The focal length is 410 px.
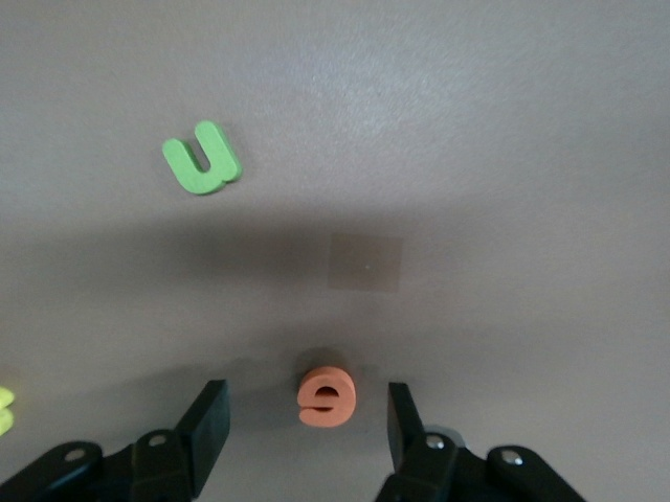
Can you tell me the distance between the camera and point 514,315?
172 mm

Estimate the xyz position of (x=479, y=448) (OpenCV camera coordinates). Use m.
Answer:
(0.065, 0.090, 0.185)

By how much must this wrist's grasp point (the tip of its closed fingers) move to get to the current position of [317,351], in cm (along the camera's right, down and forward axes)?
(0.2, -1.6, 1.3)

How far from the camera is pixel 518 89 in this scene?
0.156m

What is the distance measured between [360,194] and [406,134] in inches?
1.16

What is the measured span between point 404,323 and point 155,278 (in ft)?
0.353

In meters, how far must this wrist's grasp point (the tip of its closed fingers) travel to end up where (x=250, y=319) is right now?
0.042

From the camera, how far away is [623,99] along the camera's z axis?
156 mm

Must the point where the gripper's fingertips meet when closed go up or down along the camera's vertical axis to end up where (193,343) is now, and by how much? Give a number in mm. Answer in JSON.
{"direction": "up", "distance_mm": 20}

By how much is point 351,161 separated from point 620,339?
0.457 ft

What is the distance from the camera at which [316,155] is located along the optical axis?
0.529 feet

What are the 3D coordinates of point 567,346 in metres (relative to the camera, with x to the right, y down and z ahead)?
(0.100, 0.041, 0.175)

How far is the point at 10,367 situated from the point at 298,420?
0.130 metres

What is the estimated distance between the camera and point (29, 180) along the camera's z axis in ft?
0.536

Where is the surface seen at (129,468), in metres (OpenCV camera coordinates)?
(-0.056, 0.058, 0.108)

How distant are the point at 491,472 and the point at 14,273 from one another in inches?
7.69

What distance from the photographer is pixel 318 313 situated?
6.82 inches

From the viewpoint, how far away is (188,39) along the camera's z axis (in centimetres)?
15.3

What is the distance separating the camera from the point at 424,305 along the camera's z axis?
0.564 ft

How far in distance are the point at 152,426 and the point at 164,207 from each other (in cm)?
10.1

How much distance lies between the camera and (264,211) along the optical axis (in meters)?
0.166

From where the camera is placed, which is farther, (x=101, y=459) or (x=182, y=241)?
(x=182, y=241)

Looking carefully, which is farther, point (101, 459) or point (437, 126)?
point (437, 126)

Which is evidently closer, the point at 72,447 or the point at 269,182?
the point at 72,447

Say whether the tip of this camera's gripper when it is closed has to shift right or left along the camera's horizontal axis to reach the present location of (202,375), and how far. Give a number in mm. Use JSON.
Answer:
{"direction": "left", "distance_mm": 49}
